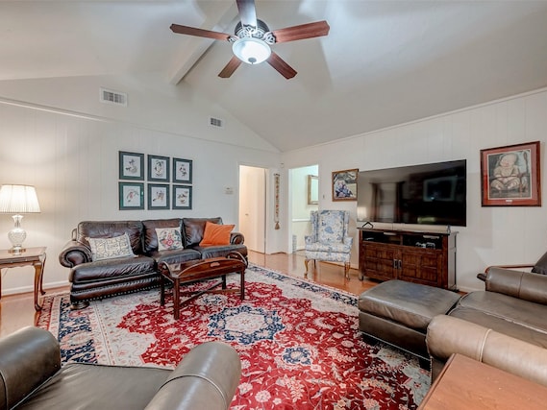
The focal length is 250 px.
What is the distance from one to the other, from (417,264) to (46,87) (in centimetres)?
557

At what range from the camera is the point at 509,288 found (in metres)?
1.90

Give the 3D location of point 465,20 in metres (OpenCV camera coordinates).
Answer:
(1.81, -1.74, 2.31)

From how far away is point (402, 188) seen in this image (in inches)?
143

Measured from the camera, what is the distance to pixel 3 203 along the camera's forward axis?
2768 mm

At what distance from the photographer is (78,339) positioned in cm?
210

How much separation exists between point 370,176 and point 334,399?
328cm

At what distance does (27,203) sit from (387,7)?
4.39 m

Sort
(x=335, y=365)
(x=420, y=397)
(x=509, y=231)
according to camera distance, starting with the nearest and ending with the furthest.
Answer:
1. (x=420, y=397)
2. (x=335, y=365)
3. (x=509, y=231)

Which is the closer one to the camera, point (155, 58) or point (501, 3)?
point (501, 3)

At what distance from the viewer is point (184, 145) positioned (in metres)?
4.66

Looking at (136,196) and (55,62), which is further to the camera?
(136,196)

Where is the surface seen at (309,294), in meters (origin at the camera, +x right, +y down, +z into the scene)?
(0.45, 1.13, 3.12)

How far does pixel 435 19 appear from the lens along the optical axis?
7.79 ft

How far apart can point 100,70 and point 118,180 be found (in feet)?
5.27

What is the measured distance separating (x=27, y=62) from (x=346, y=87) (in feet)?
13.0

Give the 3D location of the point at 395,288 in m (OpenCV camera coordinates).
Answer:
(1.04, 0.71, 2.09)

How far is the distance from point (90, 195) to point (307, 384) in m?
3.90

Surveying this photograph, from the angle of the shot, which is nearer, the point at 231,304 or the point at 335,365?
the point at 335,365

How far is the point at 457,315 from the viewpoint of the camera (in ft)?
5.25

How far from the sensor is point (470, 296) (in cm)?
190

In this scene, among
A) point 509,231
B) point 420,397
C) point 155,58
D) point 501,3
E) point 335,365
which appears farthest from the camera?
point 155,58

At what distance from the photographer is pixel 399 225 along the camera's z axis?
13.1 ft
